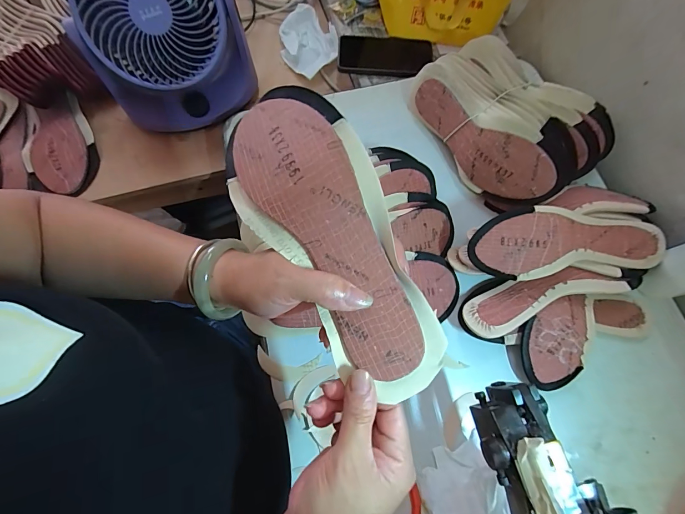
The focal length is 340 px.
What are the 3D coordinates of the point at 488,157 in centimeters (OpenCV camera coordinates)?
(18.6, -12.6, 43.8)

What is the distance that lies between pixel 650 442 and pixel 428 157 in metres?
0.428

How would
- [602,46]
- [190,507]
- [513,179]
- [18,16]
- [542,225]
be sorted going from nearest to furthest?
[190,507] < [542,225] < [513,179] < [602,46] < [18,16]

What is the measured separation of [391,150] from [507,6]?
14.83 inches

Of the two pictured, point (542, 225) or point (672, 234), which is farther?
point (672, 234)

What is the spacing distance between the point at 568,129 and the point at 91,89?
72.4cm

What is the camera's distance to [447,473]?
0.365m

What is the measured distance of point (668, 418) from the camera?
392 millimetres

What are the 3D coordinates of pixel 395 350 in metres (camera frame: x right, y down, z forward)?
(0.036, 0.064, 0.234)

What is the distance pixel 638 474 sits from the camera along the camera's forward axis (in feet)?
1.234

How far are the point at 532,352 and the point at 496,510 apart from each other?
16.2 centimetres

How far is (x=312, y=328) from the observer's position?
419mm

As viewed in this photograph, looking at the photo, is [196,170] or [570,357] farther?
[196,170]

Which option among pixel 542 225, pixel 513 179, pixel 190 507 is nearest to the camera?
pixel 190 507

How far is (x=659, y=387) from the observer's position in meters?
0.402

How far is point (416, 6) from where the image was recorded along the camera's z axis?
587 millimetres

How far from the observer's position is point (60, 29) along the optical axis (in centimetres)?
52.7

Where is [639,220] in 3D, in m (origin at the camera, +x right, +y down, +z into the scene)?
(0.352, -0.044, 0.407)

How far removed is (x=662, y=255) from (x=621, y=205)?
74mm

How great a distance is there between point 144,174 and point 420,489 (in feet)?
1.896

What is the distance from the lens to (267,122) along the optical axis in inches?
10.34

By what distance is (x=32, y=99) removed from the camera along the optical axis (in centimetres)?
51.0
